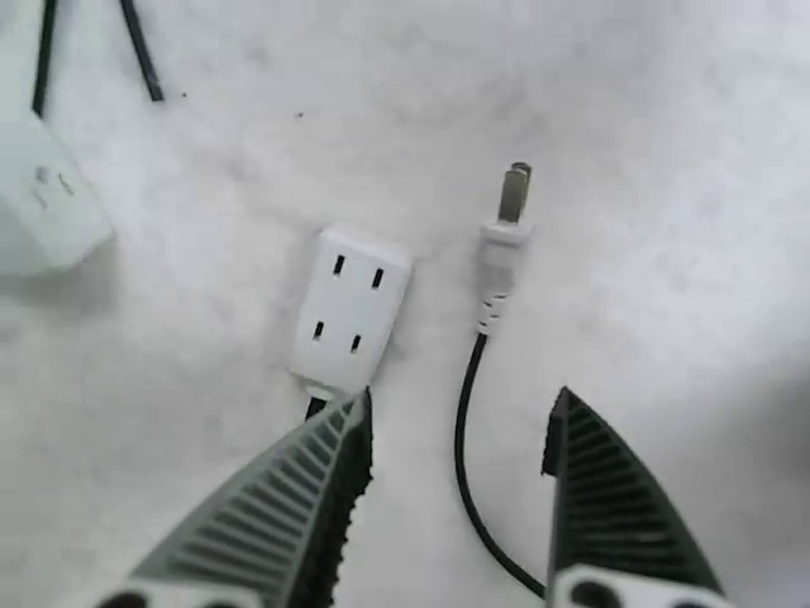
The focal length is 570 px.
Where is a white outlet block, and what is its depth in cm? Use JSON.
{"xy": [352, 308], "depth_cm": 17.6}
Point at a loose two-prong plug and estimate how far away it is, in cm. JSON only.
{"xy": [506, 233], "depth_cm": 18.4}
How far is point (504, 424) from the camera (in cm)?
20.2
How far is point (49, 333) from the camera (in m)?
0.203
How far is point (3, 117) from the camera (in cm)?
16.2
